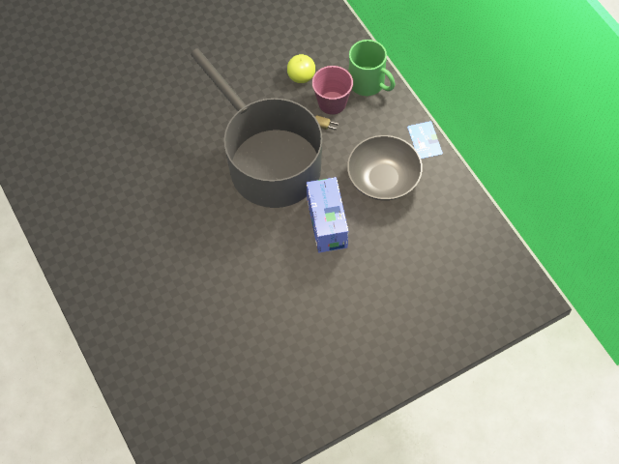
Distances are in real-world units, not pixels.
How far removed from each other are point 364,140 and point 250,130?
0.246 meters

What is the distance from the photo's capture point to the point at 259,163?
2212 mm

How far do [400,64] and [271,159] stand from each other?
1087mm

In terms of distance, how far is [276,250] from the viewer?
212.0 centimetres

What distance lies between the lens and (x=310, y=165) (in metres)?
2.080

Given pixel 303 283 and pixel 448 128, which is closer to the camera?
pixel 303 283

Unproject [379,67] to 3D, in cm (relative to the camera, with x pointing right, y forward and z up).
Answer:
(14.9, 221.4, 35.1)

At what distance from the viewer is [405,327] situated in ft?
6.686

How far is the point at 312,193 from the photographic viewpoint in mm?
2096

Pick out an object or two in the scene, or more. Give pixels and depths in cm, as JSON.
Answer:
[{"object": "box", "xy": [327, 215], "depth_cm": 207.3}, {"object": "cup", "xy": [332, 88], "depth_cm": 228.8}]

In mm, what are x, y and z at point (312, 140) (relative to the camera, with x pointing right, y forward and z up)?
(7, 2209, 194)

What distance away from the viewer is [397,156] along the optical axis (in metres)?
2.204

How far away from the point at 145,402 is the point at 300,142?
2.128 feet

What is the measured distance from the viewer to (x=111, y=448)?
105.41 inches

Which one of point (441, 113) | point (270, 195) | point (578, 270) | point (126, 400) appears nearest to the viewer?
point (126, 400)

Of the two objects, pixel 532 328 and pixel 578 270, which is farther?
pixel 578 270

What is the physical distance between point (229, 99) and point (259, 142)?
0.131 meters

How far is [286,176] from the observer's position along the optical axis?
2197mm
